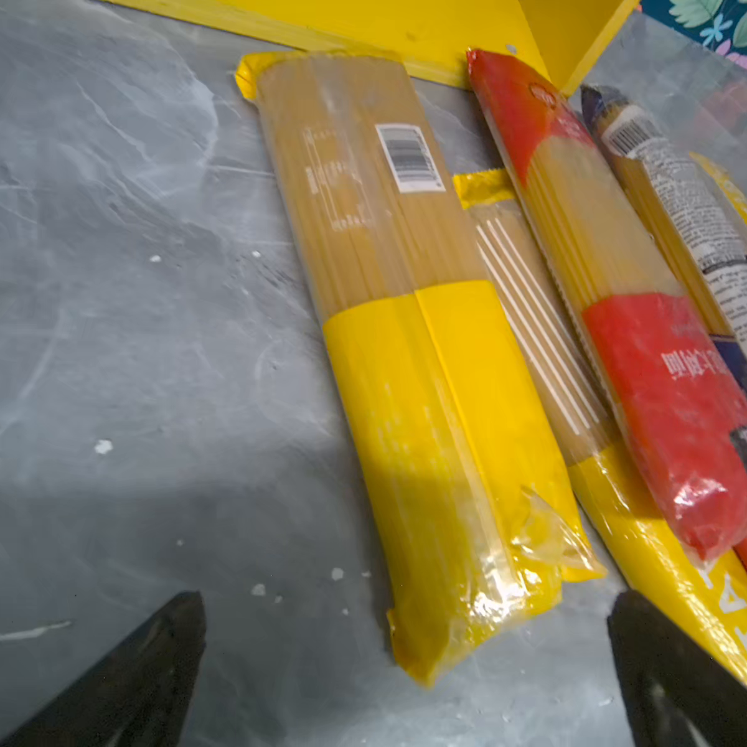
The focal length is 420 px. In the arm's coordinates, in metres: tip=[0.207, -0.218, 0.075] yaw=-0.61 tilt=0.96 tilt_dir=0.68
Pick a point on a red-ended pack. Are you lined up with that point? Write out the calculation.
Red-ended pack: at (690, 429)
Spot straight below the gripper: (336, 609)
Gap right in the image ≈ 0.119 m
Gap up in the image ≈ 0.058 m
Image right, in the arm's axes = (cos(yaw), sin(yaw)) = (cos(-0.61), sin(-0.61)) = (0.820, -0.573)
Image up, in the arm's axes = (-sin(yaw), cos(yaw)) = (0.573, 0.820)
Move = gap right × image right + gap up × image up = 0.119 × (0.820, -0.573) + 0.058 × (0.573, 0.820) = (0.131, -0.021) m
New position = tip + move = (0.207, -0.218) + (0.131, -0.021) = (0.338, -0.239) m
Length of the move = √(0.131² + (-0.021)²) = 0.133 m
Lined up (within 0.02 m)? 0.133 ≥ 0.02, so no
